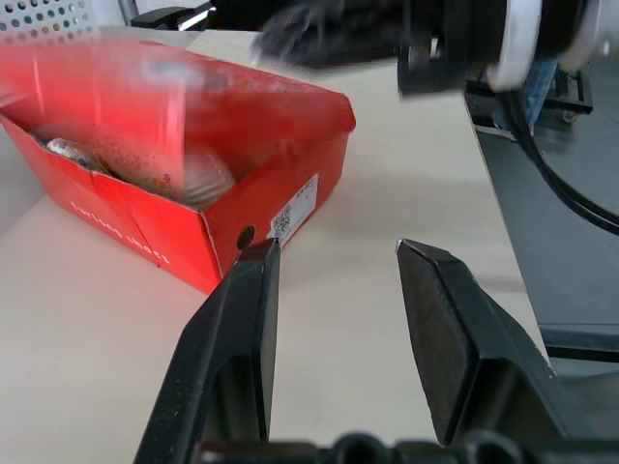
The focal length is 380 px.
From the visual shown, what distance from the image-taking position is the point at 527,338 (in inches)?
2.51

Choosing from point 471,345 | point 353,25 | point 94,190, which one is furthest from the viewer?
point 94,190

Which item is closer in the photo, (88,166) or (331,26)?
(331,26)

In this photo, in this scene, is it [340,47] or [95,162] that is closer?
[340,47]

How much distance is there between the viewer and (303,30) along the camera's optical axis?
16.4 centimetres

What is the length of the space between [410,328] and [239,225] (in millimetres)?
125

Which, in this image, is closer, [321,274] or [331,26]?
[331,26]

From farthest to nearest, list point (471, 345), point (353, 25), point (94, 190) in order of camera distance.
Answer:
point (94, 190) > point (353, 25) > point (471, 345)

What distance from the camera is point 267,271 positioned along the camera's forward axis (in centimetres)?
7.7

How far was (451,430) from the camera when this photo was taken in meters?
0.068

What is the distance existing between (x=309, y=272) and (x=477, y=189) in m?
0.161

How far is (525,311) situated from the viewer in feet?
0.723

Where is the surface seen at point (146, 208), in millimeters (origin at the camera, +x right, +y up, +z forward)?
(-81, 12, 192)

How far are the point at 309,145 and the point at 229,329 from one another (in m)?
0.177

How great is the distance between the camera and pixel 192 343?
2.54 inches

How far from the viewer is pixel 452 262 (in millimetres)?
78

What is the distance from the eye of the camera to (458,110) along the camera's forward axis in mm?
405

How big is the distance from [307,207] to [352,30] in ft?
0.409

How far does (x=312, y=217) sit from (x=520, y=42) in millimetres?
167

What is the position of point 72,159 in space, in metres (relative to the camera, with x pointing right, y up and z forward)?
(-0.132, 0.041, 0.211)

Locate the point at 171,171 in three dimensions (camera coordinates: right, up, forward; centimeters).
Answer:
(-6.9, 3.1, 19.3)

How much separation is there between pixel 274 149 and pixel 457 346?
0.166m

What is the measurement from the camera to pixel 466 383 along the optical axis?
0.062 meters
